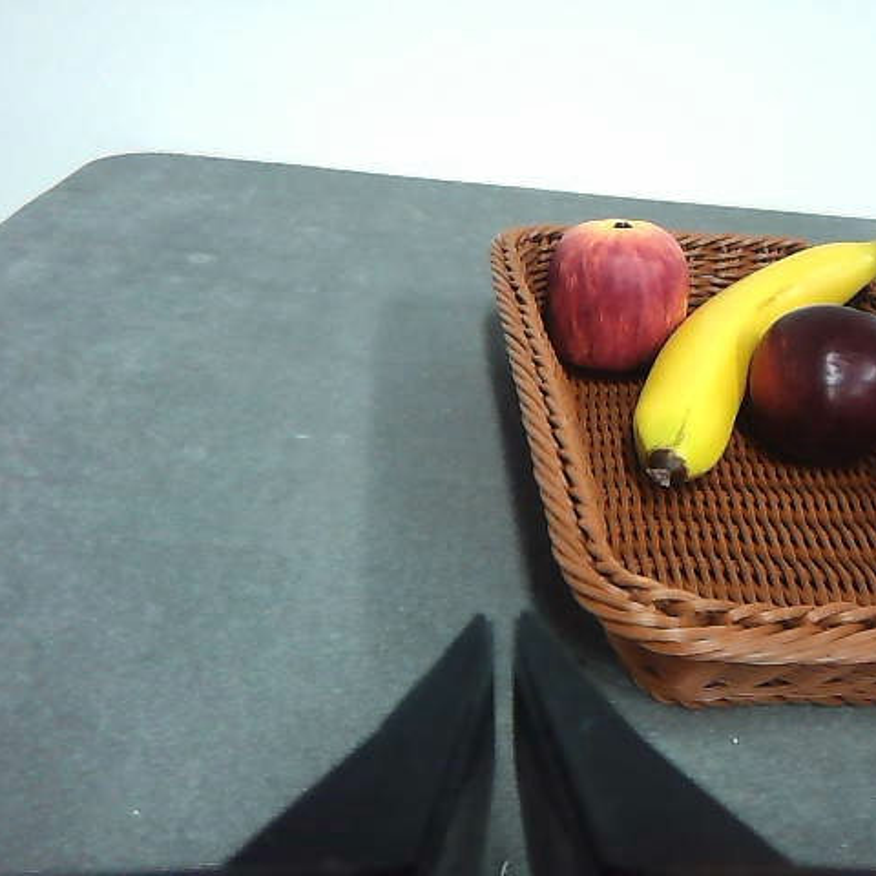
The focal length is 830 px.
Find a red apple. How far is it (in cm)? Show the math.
Location: (619, 281)
Edges: (618, 219), (618, 371)
Size in the image = 371 - 219 = 152 px
Actual size ≈ 7.3 cm
Distance from the camera = focal length * actual size / size in the image = 830 * 7.3 / 152 = 39.9 cm
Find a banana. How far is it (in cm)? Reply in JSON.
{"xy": [696, 384], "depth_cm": 33.8}
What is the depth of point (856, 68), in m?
0.662
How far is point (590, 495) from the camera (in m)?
0.246
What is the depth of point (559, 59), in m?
0.652
